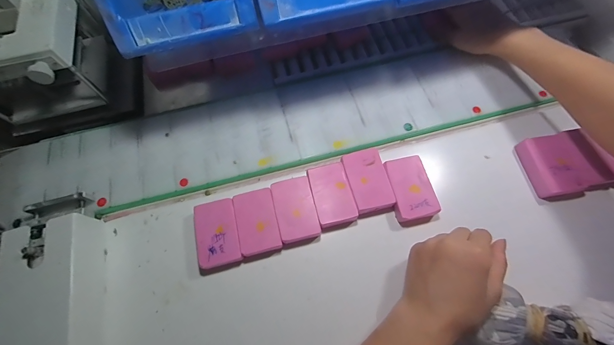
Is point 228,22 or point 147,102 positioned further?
point 147,102

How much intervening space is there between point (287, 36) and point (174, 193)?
219mm

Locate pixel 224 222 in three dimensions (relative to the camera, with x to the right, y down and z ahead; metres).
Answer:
(-0.089, 0.055, 0.303)

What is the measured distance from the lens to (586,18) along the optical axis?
428 millimetres

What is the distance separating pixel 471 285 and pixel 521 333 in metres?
0.069

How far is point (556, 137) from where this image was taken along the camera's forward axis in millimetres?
336

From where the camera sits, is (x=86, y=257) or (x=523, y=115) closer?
(x=86, y=257)

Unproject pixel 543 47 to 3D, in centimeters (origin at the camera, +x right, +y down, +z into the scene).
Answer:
(25.9, -13.8, 30.6)

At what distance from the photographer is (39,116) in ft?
1.151

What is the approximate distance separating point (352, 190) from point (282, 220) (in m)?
0.085

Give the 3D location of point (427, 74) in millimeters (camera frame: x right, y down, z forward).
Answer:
(168, -135, 387)

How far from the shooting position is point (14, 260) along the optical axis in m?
0.265

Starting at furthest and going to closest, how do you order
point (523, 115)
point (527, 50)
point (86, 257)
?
point (523, 115), point (527, 50), point (86, 257)

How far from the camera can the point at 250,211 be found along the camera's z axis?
0.307 meters

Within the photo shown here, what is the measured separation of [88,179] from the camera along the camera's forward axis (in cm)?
33.9

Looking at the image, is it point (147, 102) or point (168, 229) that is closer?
point (168, 229)

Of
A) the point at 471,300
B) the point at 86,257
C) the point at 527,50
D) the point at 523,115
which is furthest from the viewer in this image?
the point at 523,115

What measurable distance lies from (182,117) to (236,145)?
0.295ft

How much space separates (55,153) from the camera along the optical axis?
353 millimetres

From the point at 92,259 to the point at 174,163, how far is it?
0.131 m

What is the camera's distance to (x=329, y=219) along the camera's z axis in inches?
12.01

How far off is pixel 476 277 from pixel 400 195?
10.8 centimetres

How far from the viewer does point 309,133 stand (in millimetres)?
356
